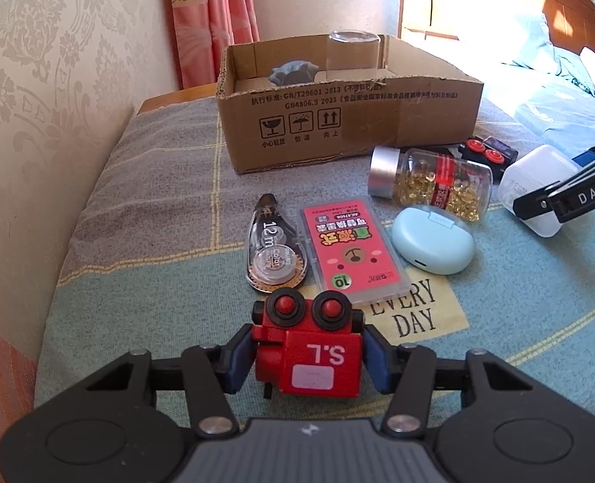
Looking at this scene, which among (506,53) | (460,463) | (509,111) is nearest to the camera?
(460,463)

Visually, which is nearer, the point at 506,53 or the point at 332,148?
the point at 332,148

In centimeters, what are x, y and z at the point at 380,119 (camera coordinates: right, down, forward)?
(7.3, -10.9, 26.3)

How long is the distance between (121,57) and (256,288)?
1.508ft

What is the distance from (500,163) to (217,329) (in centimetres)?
26.9

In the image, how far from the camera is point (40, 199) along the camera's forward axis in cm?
20.4

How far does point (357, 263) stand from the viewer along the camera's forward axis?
0.19m

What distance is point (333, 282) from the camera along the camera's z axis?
186 millimetres

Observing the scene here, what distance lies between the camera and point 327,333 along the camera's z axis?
12.3 centimetres

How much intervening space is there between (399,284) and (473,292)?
0.179ft

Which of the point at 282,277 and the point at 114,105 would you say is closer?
the point at 282,277

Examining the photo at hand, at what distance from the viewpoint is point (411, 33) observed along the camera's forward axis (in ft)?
3.70

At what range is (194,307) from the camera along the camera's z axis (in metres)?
0.19

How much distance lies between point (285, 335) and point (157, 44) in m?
0.75

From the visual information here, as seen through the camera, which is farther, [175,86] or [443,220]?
[175,86]

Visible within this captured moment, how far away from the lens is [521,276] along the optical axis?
0.19 m

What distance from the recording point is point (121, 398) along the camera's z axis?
62mm

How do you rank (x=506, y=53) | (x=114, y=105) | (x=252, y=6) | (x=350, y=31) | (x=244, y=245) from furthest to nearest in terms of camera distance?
(x=506, y=53) > (x=252, y=6) > (x=114, y=105) > (x=350, y=31) > (x=244, y=245)

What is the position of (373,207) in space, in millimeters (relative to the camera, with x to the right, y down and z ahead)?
(58, -27, 243)

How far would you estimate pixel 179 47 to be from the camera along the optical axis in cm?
73.2

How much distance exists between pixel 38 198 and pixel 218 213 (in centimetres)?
16.3

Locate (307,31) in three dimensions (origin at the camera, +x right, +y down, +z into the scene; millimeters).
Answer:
(36, -963, 1231)

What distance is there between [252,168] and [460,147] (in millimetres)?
198
